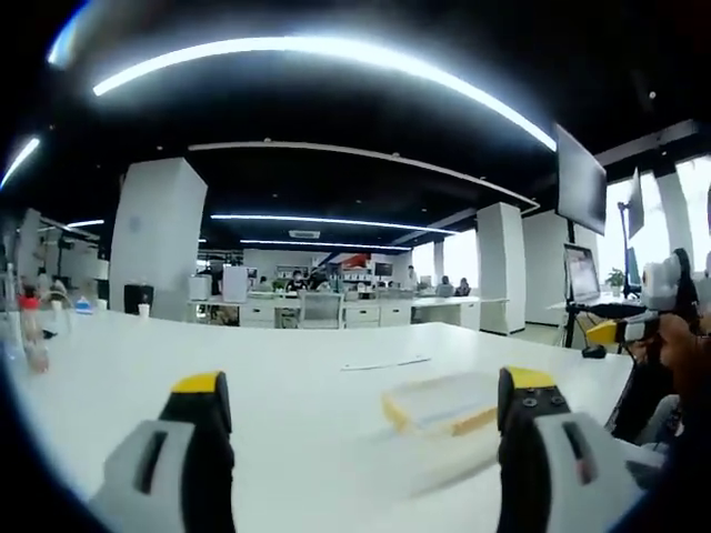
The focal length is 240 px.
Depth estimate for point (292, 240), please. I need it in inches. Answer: 219.0 in.
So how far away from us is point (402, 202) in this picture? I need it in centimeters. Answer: 459.4 cm.
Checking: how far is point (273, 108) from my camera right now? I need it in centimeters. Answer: 199.2 cm.
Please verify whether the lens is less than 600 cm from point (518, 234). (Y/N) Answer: Y.
